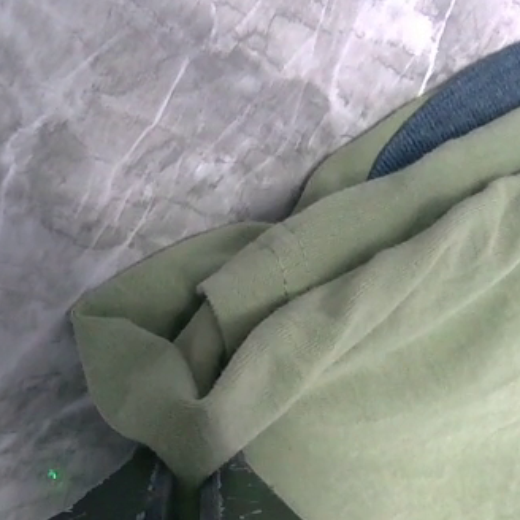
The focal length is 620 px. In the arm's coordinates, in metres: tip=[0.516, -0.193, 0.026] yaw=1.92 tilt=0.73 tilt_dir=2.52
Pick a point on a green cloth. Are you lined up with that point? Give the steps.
Green cloth: at (449, 357)
Where the gripper would land if it went straight down: (178, 410)
Gap right in the picture ≈ 0.063 m
Gap up in the picture ≈ 0.010 m
Picture right, in the arm's axes = (cos(yaw), sin(yaw)) = (cos(1.92), sin(1.92)) = (-0.342, 0.940)
Picture up, in the arm's axes = (-sin(yaw), cos(yaw)) = (-0.940, -0.342)
Move = gap right × picture right + gap up × picture up = 0.063 × (-0.342, 0.940) + 0.010 × (-0.940, -0.342) = (-0.031, 0.056) m
New position = tip + move = (0.516, -0.193) + (-0.031, 0.056) = (0.485, -0.137) m
Distance to move = √((-0.031)² + 0.056²) = 0.064 m
Lined up (within 0.02 m)? 0.064 ≥ 0.02, so no
